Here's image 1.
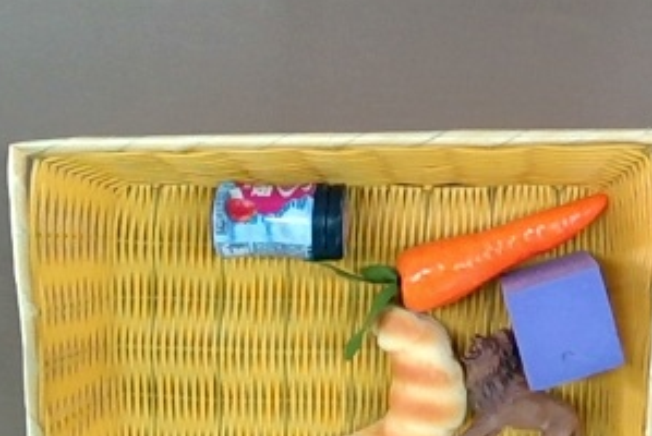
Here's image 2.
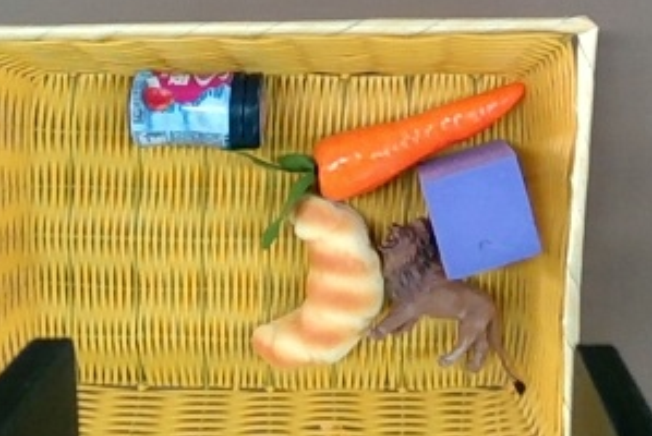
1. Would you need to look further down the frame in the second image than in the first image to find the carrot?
no
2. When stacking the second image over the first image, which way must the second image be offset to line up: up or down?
down
